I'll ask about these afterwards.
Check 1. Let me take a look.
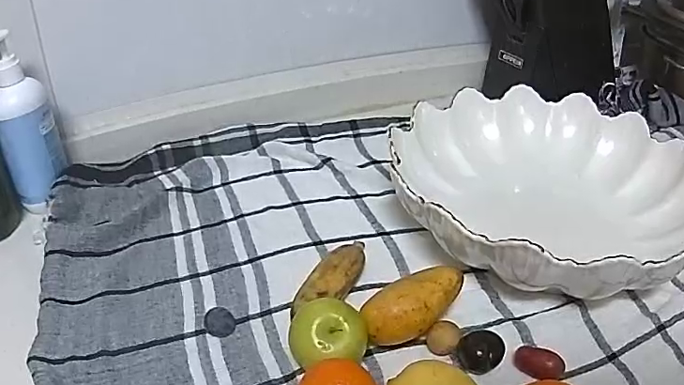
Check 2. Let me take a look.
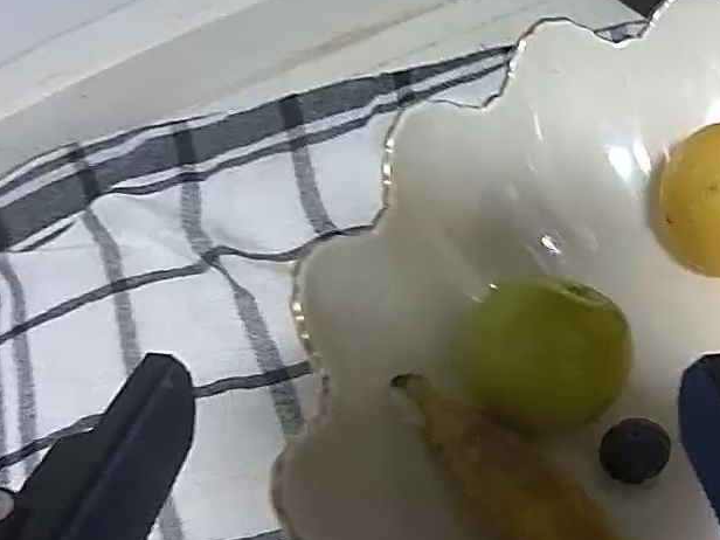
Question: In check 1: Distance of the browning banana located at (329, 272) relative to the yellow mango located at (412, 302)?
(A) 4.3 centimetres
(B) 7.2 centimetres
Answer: B

